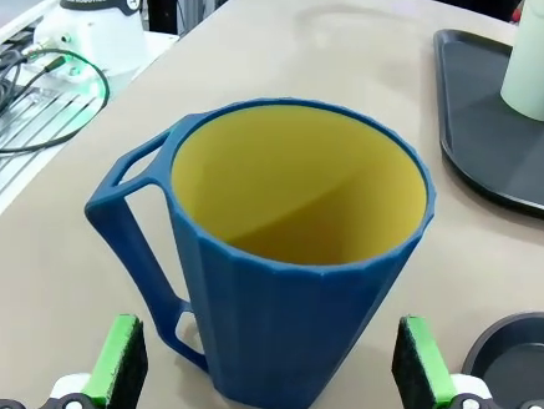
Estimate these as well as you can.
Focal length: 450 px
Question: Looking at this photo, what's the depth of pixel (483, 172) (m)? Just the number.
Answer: 0.33

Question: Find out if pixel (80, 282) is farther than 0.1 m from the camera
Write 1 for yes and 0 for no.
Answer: 1

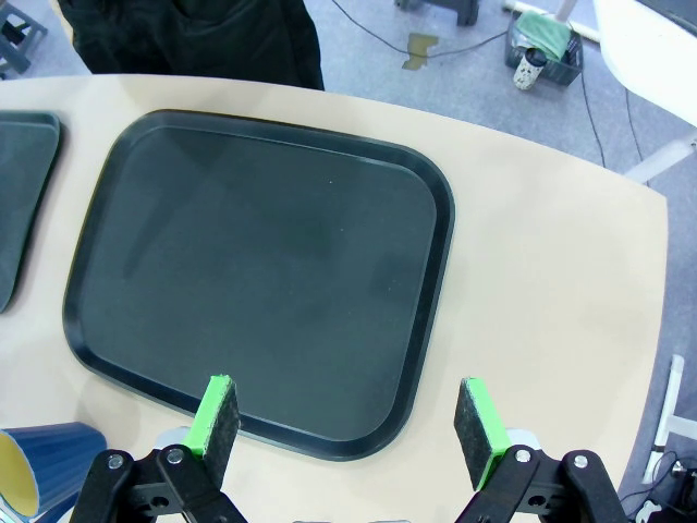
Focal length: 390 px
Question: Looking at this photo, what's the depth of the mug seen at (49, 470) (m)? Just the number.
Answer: 0.22

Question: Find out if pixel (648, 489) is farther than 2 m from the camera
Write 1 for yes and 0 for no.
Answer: 0

